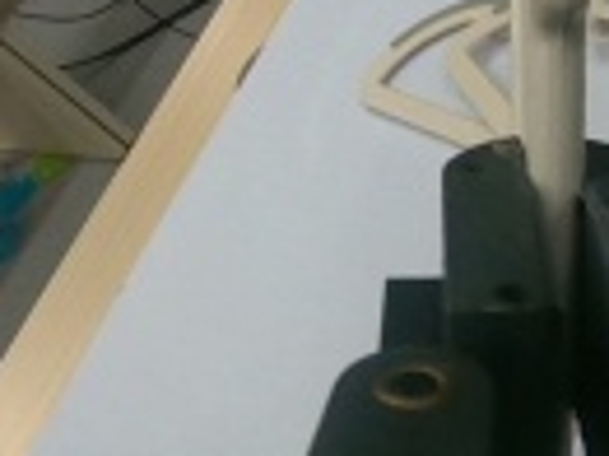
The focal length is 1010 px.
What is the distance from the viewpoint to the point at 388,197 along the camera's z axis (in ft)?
1.35

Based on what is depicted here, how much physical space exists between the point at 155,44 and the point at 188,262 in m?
1.63

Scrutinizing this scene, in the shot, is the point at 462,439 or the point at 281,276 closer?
the point at 462,439

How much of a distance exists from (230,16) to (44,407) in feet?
0.82

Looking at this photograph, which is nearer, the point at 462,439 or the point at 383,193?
the point at 462,439

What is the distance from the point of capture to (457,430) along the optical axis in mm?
67

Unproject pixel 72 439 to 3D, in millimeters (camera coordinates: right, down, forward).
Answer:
(-94, 87, 449)

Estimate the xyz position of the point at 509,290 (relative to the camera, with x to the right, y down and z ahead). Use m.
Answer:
(0.017, 0.005, 0.082)

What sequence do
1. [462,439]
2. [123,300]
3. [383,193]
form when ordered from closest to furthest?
1. [462,439]
2. [383,193]
3. [123,300]

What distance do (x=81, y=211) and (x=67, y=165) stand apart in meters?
0.16

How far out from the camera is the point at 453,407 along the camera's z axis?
69mm

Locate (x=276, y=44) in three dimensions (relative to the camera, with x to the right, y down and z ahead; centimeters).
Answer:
(-1.3, -9.5, 52.7)

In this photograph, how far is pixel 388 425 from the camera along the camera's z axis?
68mm

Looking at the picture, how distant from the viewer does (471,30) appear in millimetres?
428

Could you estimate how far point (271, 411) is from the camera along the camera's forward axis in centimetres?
38.7

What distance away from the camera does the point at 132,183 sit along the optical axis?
57.4 centimetres

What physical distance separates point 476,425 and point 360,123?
387 mm

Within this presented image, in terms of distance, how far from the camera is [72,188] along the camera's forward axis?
6.478 feet

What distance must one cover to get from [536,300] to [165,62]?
6.361 ft

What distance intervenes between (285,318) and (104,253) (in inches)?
6.75

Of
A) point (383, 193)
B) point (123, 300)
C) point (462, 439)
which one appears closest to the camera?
point (462, 439)

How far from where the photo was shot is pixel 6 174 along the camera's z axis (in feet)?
6.93
